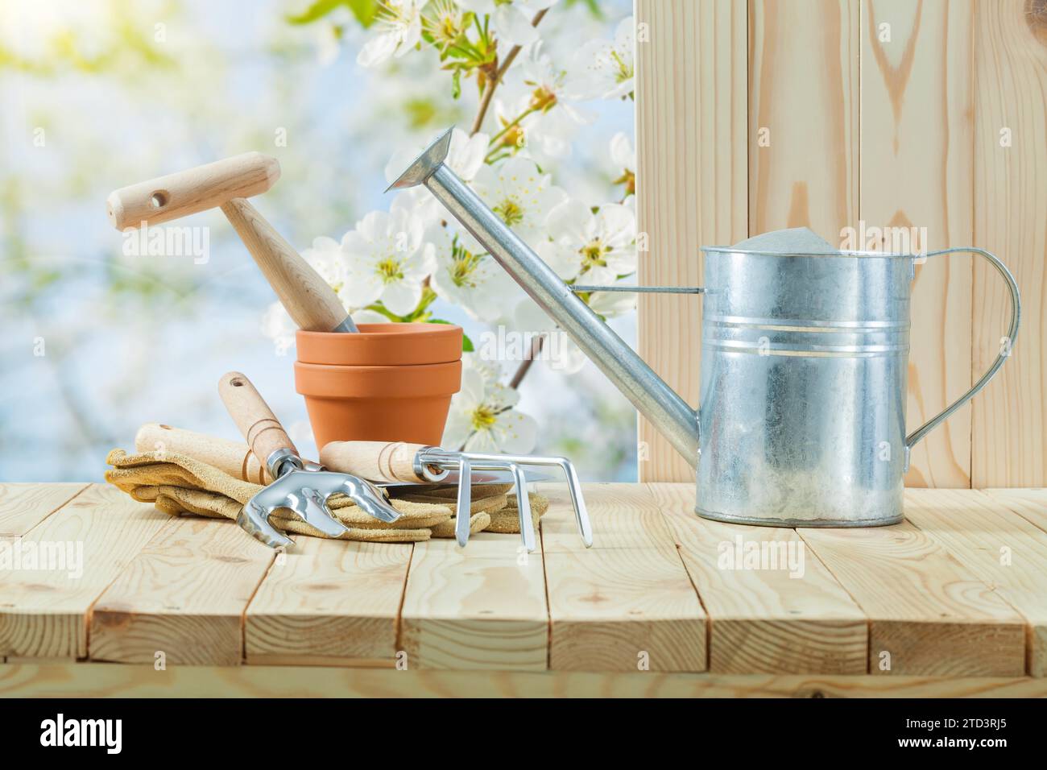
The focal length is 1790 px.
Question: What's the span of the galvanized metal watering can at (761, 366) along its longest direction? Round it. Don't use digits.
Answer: thirty-three centimetres

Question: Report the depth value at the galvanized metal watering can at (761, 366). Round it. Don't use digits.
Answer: one hundred centimetres

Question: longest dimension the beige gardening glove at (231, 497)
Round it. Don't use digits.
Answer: twenty-five centimetres

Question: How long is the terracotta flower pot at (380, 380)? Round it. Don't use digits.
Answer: ten centimetres

